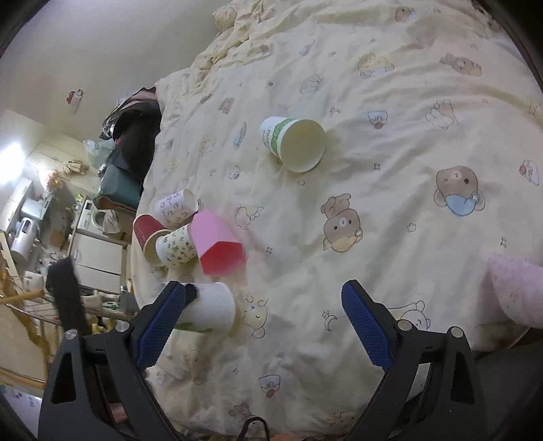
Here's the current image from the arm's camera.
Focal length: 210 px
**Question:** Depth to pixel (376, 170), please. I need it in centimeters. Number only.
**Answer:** 20

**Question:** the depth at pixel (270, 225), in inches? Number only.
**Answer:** 11

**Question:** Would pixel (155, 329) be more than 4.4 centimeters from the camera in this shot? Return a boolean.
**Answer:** True

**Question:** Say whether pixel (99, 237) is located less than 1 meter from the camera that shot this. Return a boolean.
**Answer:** False

